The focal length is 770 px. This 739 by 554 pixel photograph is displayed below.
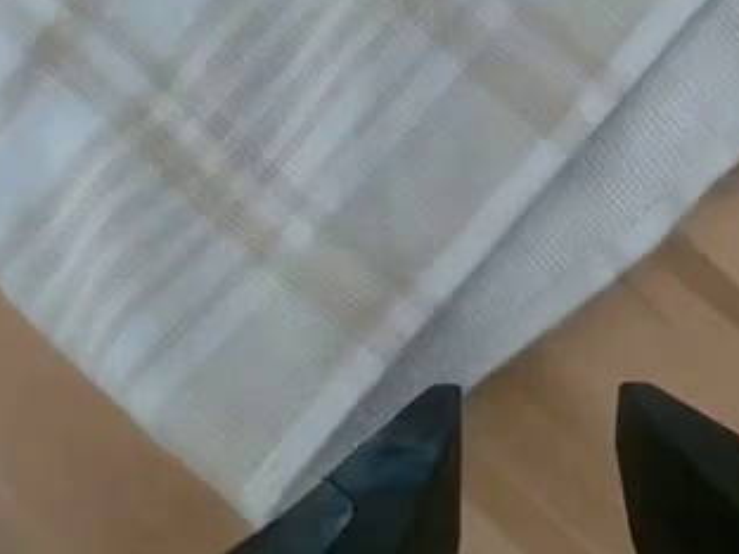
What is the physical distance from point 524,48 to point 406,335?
0.253ft

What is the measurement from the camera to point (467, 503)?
20.4 cm

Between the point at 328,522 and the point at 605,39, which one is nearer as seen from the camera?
the point at 328,522

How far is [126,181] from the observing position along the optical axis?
0.206m

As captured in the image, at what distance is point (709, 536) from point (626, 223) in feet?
0.395

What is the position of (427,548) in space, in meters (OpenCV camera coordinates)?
(0.006, 0.026, 0.073)

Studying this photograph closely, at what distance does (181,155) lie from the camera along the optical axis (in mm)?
204

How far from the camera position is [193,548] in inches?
8.75

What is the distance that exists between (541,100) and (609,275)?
46 millimetres

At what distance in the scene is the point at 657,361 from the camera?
19.1 centimetres

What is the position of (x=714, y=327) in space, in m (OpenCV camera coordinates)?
(0.088, 0.013, 0.187)

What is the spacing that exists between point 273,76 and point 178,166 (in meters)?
0.033

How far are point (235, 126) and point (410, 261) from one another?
56 mm

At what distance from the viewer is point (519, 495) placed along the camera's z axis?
20.1 cm

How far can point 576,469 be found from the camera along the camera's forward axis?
197 millimetres

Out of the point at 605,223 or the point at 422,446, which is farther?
the point at 605,223

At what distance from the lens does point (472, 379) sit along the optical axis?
194mm

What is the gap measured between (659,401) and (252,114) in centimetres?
13.8

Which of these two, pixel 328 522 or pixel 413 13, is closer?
pixel 328 522

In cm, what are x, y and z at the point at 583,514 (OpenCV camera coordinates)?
(5.7, 6.3, 19.8)

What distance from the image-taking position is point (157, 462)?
8.77 inches
